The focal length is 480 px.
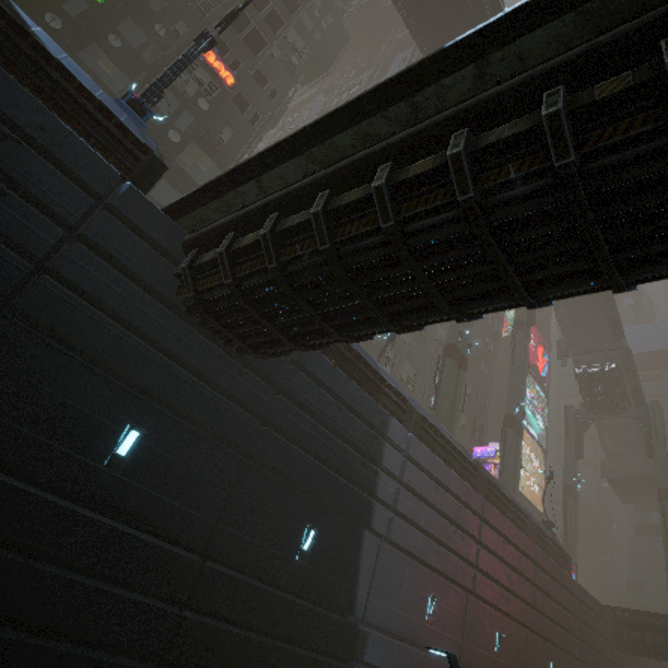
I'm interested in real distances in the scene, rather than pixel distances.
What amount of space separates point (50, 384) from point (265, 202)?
5.20 metres

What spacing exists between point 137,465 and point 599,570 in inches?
2849

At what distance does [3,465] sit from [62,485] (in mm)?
983

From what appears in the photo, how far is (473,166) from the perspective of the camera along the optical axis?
6.40 metres

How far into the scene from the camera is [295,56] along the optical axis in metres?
33.5

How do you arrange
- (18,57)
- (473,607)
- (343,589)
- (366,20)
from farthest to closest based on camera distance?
(366,20)
(473,607)
(343,589)
(18,57)

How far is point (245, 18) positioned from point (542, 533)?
3444 centimetres

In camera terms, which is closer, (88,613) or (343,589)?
(88,613)

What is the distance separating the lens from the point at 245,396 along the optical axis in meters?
12.3

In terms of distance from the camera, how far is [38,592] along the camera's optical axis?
8.77 metres

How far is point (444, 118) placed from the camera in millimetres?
6882

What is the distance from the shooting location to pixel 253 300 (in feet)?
33.5

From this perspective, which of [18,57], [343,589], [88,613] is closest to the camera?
[88,613]

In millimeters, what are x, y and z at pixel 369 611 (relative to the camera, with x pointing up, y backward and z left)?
(-8105, -14730, -1131)

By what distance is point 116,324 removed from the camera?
10322 mm

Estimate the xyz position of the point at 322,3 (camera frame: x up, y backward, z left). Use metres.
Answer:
(26.62, -37.21, 0.81)

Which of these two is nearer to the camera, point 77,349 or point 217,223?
point 77,349

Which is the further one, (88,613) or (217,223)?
(217,223)

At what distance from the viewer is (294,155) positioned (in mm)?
9051

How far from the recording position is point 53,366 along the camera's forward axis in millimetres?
9542

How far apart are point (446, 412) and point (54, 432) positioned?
2199 cm

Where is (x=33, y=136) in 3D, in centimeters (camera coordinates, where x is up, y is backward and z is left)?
(383, -959, 570)

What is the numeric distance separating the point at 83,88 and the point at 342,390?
1010cm
